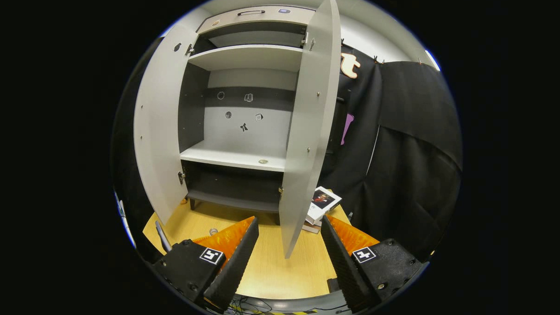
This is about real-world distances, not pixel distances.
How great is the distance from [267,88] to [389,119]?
0.963 metres

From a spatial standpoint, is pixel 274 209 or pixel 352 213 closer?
pixel 274 209

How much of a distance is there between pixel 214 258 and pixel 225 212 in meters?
0.641

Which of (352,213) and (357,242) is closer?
(357,242)

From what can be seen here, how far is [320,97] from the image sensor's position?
0.197 metres

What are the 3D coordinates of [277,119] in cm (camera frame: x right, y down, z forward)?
(-1.2, -20.6, 64.1)

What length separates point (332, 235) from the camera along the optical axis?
0.313ft

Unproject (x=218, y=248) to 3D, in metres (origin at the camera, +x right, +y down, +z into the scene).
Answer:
(-0.049, 0.077, 0.075)

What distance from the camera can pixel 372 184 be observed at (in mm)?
984

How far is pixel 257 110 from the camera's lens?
622 millimetres

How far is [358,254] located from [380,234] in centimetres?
117.4

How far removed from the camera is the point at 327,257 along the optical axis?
390mm

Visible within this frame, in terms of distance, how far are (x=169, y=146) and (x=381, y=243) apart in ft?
1.909

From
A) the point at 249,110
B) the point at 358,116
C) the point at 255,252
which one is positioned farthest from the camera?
the point at 358,116

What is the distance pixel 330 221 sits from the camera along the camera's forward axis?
0.122 meters

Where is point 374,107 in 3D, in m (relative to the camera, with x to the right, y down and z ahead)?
(0.788, -0.511, 0.893)

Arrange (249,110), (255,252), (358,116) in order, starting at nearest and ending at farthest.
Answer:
1. (255,252)
2. (249,110)
3. (358,116)

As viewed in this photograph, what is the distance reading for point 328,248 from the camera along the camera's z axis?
9.8 cm

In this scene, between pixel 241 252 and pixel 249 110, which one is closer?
pixel 241 252

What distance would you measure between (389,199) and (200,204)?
1.280 metres

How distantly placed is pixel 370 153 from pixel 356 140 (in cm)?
19.7

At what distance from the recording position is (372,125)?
949mm

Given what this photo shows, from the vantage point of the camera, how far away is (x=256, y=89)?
1.904ft
